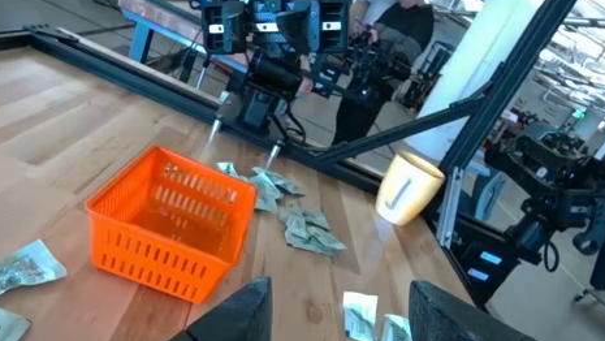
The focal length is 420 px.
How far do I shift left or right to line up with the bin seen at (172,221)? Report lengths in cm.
Roughly 14.8 cm to the left.
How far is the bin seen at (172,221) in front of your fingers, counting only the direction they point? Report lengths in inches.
Looks like 11.9 in.
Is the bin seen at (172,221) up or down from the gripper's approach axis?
Move down.
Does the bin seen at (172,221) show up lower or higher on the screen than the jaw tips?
In the picture, the bin seen at (172,221) appears higher than the jaw tips.
